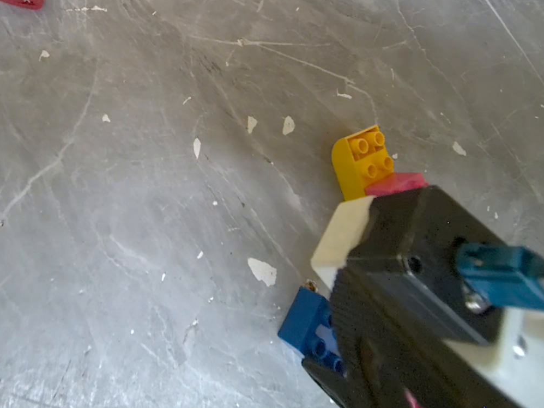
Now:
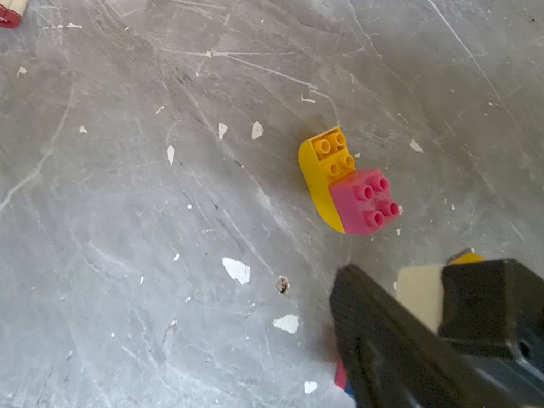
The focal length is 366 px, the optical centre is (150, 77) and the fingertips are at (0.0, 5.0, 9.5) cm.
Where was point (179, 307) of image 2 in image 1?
[202, 306]
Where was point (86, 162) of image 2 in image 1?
[109, 152]
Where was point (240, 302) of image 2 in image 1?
[265, 305]
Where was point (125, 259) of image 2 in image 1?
[147, 255]
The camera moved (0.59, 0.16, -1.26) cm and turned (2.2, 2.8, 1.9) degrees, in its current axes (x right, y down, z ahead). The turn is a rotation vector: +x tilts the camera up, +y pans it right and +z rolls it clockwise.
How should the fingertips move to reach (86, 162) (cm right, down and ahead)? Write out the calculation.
Same point in image 1: (109, 152)
Lens distortion: small
Corrected for the turn = (109, 152) rotated by (-2.2, -2.8, -1.9) degrees = (93, 169)
Parallax in x = 93 − 86 = 7 px, too small to triangulate
Depth ≈ 22.2 cm
Right of the camera ≈ -3.8 cm
Down from the camera ≈ 4.8 cm
Offset = (right, down, depth) − fingertips = (-3.8, 4.8, 22.2) − (0.0, 5.0, 9.5) = (-3.8, -0.2, 12.7) cm
Would the fingertips close on that exact spot? no
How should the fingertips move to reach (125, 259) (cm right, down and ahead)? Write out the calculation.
Same point in image 1: (147, 255)
Lens distortion: small
Corrected for the turn = (147, 255) rotated by (-2.2, -2.8, -1.9) degrees = (135, 273)
Parallax in y = 273 − 259 = 14 px
Pixels from centre = 273 − 77 = 196 px
Depth = (focal length × move down − pixels from centre × move ahead) ÷ parallax = (366 × 0.16 − 196 × (-1.26)) ÷ 14 = (58.56 − (-246.96)) ÷ 14 = 305.52 ÷ 14 = 21.8 cm
Right of the camera ≈ -1.5 cm
Down from the camera ≈ 10.2 cm
Offset = (right, down, depth) − fingertips = (-1.5, 10.2, 21.8) − (0.0, 5.0, 9.5) = (-1.5, 5.2, 12.3) cm
Would the fingertips close on that exact spot? no
